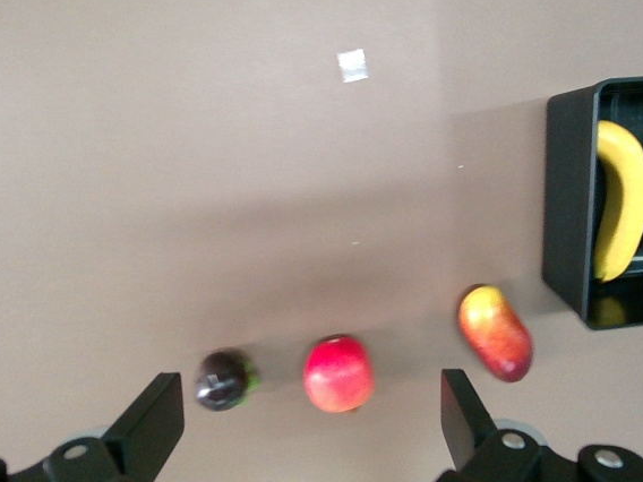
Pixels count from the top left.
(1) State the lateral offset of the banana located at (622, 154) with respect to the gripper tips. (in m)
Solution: right 0.303 m
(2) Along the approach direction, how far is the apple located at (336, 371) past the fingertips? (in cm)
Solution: ~28.7 cm
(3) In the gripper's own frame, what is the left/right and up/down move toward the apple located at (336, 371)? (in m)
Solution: right 0.004 m; down 0.128 m
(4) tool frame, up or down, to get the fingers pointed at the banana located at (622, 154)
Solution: up
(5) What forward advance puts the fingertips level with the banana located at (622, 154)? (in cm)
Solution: ~30.2 cm
